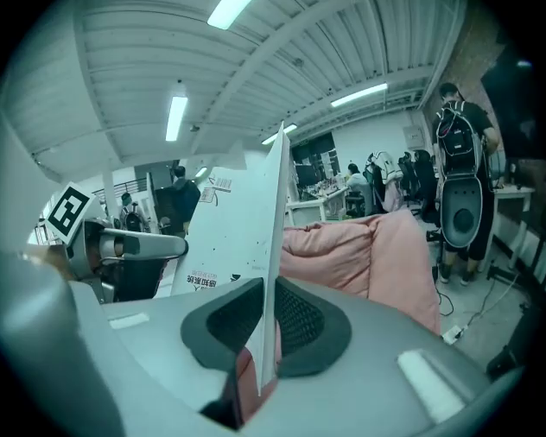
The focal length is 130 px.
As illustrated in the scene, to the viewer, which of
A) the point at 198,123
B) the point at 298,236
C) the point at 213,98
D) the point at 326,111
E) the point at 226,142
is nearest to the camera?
the point at 298,236

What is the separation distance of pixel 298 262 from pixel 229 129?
3.735 metres

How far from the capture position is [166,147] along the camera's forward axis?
2.602m

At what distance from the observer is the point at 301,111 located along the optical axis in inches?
106.96

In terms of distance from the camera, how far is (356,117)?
286.8 cm

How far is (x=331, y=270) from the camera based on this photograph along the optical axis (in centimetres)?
35.3

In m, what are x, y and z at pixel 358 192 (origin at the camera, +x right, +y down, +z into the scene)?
(1.764, -0.528, 2.387)

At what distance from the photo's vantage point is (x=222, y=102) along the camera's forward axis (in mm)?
1687

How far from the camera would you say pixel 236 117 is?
97.05 inches

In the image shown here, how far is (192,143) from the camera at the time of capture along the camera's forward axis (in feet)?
9.696

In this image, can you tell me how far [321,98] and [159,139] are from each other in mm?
3889

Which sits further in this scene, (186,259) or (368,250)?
(368,250)

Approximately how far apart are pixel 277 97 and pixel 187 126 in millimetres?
2049

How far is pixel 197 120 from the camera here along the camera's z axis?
2118mm

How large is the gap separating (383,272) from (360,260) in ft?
0.232

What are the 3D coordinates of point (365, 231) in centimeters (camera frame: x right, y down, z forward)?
(26.8, 3.8, 33.4)

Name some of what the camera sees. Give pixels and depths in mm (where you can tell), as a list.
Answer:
- book (243,226)
- pink seat (359,244): 332 mm

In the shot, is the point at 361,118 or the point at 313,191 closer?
the point at 313,191
